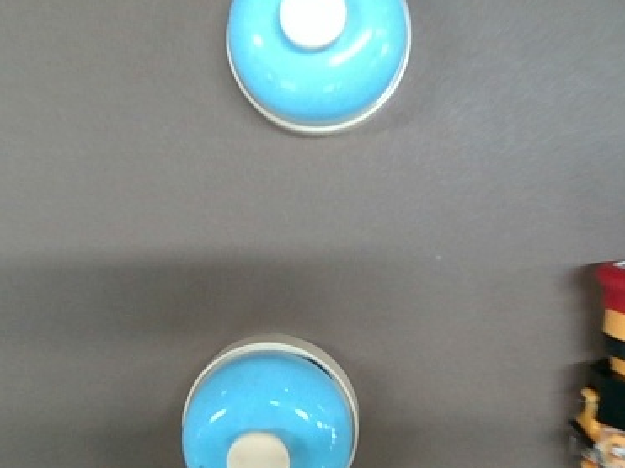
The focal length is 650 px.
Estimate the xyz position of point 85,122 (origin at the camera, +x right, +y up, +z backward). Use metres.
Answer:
(-0.083, 0.041, -0.241)

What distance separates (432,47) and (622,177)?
0.270ft

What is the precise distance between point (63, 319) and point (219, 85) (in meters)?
0.105

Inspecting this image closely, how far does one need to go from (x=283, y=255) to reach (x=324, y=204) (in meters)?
0.024

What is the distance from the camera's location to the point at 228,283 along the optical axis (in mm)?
242

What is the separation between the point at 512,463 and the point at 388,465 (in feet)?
0.152

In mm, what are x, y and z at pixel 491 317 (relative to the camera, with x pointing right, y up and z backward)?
(65, -31, -236)

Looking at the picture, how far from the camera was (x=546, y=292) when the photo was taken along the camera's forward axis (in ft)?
0.769

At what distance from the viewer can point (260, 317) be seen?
0.242 meters

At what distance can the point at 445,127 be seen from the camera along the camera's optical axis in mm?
234

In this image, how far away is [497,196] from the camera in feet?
0.767

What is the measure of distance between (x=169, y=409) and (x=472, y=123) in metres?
0.154

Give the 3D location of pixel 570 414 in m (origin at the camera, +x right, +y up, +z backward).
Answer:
(0.095, -0.067, -0.236)

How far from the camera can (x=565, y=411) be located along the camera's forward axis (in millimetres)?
236

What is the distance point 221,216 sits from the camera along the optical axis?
240 millimetres

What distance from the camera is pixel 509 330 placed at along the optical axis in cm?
23.6

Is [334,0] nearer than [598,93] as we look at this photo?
Yes

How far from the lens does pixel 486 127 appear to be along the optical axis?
0.233 metres

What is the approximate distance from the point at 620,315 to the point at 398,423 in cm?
8.7

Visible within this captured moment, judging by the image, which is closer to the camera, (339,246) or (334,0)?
(334,0)

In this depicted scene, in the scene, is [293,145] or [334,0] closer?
[334,0]
